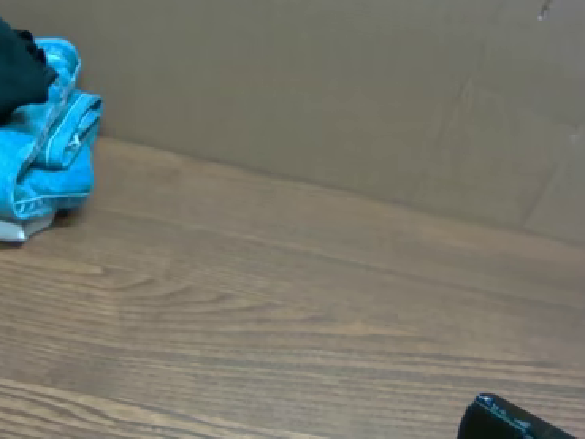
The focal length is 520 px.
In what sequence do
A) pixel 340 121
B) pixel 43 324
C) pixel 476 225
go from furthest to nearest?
pixel 476 225, pixel 340 121, pixel 43 324

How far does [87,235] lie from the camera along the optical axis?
410 millimetres

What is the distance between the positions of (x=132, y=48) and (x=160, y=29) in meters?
0.04

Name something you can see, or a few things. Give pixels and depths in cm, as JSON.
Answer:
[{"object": "brown cardboard wall", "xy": [427, 72], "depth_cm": 57.5}]

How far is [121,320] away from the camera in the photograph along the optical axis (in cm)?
33.8

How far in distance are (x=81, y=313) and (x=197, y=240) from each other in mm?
141

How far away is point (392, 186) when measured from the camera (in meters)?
0.64

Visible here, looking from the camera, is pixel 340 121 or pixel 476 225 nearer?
pixel 340 121

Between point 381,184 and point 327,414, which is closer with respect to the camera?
point 327,414

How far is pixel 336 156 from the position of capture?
617 mm

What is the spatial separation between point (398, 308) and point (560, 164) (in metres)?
0.32

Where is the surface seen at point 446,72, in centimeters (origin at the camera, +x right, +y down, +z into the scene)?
(16.0, -15.6, 57.6)

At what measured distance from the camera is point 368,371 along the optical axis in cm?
36.9

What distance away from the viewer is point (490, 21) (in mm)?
554

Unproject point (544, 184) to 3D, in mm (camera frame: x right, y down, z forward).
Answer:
(292, -40, 647)

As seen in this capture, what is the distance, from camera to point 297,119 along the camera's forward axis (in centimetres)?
59.3

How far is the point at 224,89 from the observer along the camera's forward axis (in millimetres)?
571

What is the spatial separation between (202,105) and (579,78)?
0.40 metres
